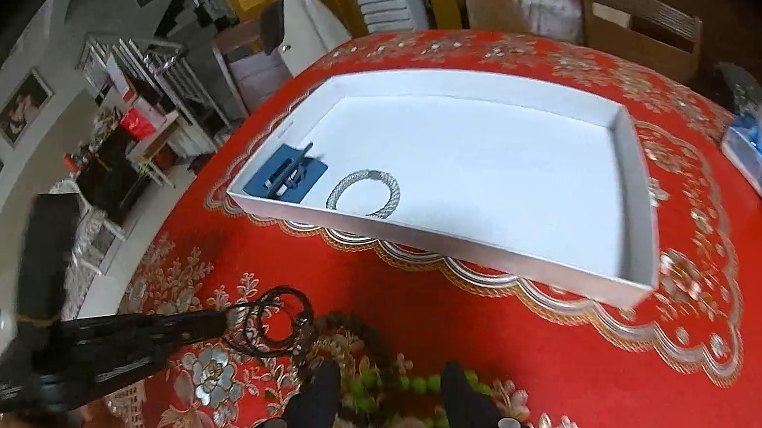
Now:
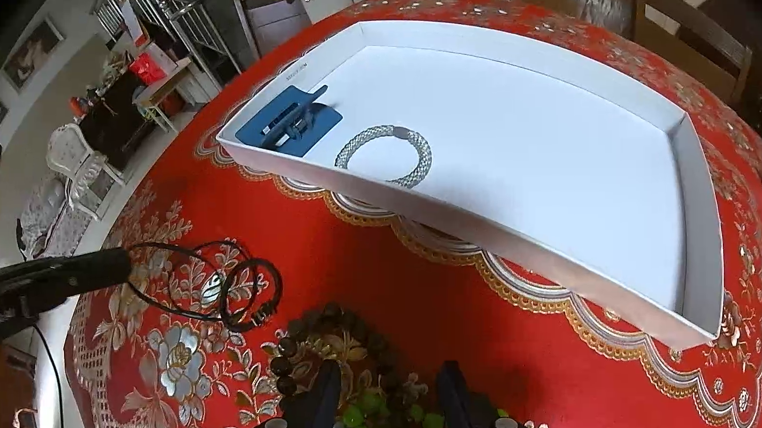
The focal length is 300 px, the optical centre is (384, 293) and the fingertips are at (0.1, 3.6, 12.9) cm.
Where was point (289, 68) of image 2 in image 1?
[279, 127]
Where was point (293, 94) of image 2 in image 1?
[285, 151]
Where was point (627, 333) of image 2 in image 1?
[574, 301]
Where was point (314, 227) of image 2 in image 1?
[315, 257]
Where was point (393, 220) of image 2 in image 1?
[375, 244]
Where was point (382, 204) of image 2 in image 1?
[365, 233]
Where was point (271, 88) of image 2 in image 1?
[267, 146]
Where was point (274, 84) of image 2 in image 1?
[268, 142]
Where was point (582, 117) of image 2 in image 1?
[529, 134]
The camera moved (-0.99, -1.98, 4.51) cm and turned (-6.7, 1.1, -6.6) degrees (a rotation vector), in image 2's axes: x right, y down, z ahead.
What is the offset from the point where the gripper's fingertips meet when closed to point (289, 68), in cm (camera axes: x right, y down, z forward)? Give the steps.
Same point in image 1: (279, 127)
Lens distortion: too large to triangulate
Depth ≈ 20.0 cm
Right of the camera ≈ -8.4 cm
Down from the camera ≈ -19.9 cm
From the fingertips = (right, down, depth) - fingertips = (-8.4, -19.9, 20.0) - (0.1, 3.6, 12.9) = (-8.5, -23.5, 7.1) cm
If I closed now, would that point be between the fingertips? no
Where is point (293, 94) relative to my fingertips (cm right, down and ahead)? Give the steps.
Same point in image 1: (285, 151)
Lens distortion: too large to triangulate
Depth ≈ 18.6 cm
Right of the camera ≈ -7.1 cm
Down from the camera ≈ -15.4 cm
From the fingertips = (right, down, depth) - fingertips = (-7.1, -15.4, 18.6) - (0.1, 3.6, 12.9) = (-7.2, -19.0, 5.7) cm
If I closed now, would that point be between the fingertips? no
